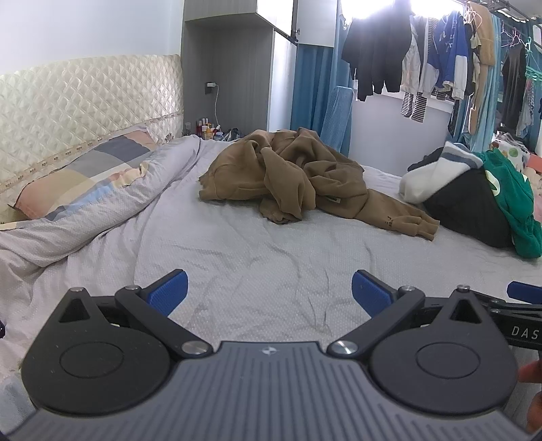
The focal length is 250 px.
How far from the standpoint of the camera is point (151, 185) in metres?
0.73

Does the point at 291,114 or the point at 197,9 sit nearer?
the point at 197,9

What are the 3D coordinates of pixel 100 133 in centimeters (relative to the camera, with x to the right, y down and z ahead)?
(-76.4, -35.2, 88.4)

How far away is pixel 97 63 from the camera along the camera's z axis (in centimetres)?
74.9

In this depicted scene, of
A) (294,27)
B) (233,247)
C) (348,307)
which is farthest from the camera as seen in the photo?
(294,27)

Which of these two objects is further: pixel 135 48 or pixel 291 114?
pixel 291 114

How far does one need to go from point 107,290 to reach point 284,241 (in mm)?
392

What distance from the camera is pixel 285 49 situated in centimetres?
176.9

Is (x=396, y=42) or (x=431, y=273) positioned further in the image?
(x=396, y=42)

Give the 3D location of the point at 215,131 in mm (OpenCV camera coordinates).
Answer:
(-426, -588, 1723)

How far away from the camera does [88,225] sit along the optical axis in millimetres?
512

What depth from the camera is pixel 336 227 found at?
624 mm

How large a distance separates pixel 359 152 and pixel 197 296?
2.52 metres

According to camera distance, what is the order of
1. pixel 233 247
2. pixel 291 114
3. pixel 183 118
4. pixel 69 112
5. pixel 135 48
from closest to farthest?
pixel 233 247
pixel 69 112
pixel 135 48
pixel 183 118
pixel 291 114

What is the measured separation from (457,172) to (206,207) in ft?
2.56

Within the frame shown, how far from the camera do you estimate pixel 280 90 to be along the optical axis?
1.89 m

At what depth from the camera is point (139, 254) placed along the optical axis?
1.619ft

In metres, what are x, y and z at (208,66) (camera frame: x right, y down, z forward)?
(-0.497, -1.093, 1.625)

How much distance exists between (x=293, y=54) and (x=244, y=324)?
2.37 metres

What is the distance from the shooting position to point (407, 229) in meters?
0.61

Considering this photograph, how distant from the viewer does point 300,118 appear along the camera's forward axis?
248.1 cm

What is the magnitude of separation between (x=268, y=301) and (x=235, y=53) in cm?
177.9

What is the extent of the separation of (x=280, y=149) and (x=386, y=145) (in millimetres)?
2109
